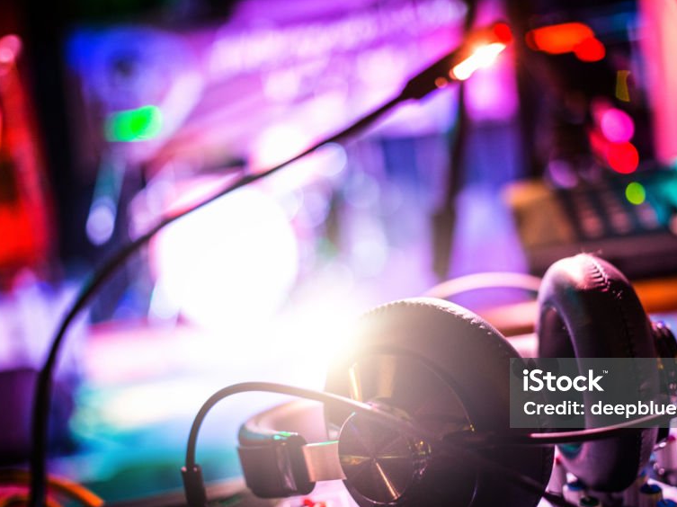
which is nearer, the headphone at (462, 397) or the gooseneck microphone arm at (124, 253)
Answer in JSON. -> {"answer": "headphone"}
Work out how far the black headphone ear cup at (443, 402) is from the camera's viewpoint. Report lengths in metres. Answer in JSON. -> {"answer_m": 0.333}
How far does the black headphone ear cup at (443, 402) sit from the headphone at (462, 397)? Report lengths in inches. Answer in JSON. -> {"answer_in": 0.4}
